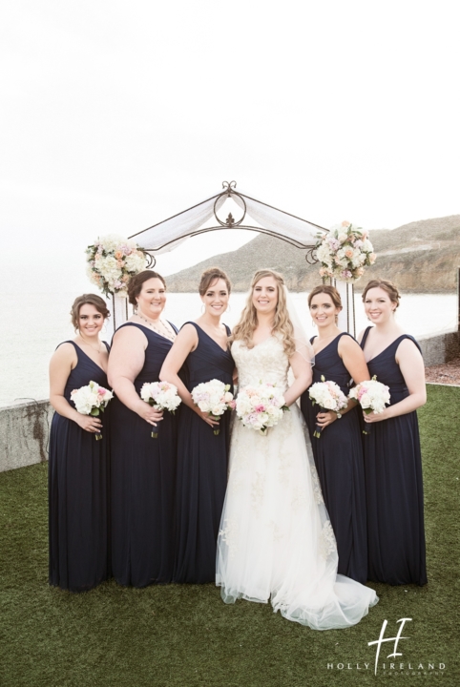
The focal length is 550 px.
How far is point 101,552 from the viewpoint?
167 inches

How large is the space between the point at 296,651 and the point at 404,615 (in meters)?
0.85

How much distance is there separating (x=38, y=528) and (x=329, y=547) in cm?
297

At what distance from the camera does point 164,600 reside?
3.97m

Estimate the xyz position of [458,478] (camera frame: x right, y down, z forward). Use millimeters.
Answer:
(2718, 1606, 6480)

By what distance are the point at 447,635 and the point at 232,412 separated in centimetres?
208

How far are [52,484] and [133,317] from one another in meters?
1.42

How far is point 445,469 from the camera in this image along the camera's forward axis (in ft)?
22.4

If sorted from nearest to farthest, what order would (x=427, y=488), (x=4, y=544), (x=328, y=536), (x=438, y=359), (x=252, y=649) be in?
(x=252, y=649)
(x=328, y=536)
(x=4, y=544)
(x=427, y=488)
(x=438, y=359)

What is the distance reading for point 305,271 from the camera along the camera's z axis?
24.8 feet

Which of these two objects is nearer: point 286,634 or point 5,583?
point 286,634

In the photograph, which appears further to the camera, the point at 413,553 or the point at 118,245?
the point at 118,245

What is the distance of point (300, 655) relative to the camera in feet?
10.8

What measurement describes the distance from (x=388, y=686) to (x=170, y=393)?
217 centimetres

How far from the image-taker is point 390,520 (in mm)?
4066

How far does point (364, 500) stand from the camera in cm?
408

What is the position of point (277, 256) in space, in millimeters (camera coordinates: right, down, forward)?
(608, -1123, 7012)

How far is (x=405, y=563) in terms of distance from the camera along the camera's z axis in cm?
407

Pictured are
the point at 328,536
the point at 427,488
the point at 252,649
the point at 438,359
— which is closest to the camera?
the point at 252,649

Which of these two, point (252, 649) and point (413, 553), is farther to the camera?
point (413, 553)

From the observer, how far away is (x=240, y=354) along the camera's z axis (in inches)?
167

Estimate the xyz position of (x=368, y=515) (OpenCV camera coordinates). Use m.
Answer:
(1.05, 1.30, 4.11)

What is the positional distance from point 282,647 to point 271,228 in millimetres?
4626
